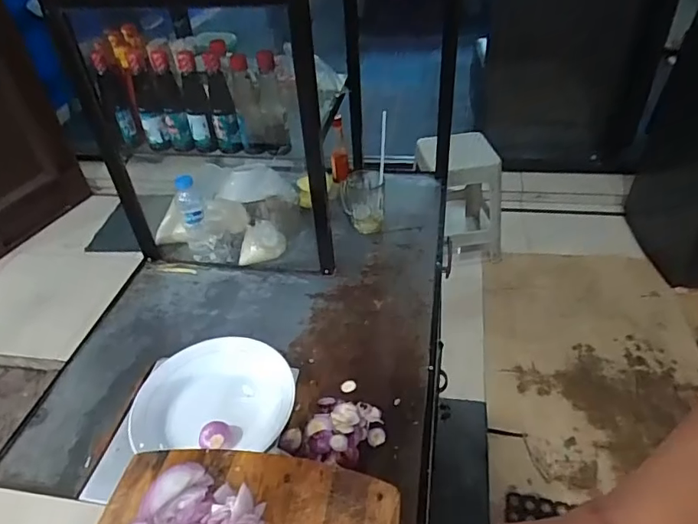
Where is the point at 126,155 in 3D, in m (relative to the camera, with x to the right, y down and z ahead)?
(-0.381, -0.183, 0.870)

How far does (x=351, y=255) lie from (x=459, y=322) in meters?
1.083

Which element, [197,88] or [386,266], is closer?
[197,88]

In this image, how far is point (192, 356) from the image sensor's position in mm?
775

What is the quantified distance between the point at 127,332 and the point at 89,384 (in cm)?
10.9

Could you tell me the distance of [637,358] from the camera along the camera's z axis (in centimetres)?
180.7

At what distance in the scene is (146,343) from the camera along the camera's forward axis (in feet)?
2.793

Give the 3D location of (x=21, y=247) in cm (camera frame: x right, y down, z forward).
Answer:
(-159.5, -6.9, 246.6)

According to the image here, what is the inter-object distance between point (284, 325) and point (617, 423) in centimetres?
127.4

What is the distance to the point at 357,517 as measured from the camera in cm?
47.1

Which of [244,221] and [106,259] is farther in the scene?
[106,259]

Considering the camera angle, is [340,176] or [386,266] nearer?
[386,266]

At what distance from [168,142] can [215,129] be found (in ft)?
0.313

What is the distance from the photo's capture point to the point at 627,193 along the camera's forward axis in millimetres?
2549

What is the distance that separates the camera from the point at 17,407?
1883mm

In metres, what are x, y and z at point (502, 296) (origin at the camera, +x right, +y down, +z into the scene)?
(0.633, 0.140, 2.091)

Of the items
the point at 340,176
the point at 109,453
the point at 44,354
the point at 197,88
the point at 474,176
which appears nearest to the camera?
the point at 109,453

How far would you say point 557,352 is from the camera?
1.845 m

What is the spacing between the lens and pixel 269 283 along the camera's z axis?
967mm

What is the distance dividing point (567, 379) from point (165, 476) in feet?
5.166

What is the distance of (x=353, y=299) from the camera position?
920mm

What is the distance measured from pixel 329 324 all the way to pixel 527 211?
1987 millimetres

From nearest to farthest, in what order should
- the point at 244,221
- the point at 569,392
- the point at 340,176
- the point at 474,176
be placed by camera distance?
1. the point at 244,221
2. the point at 340,176
3. the point at 569,392
4. the point at 474,176
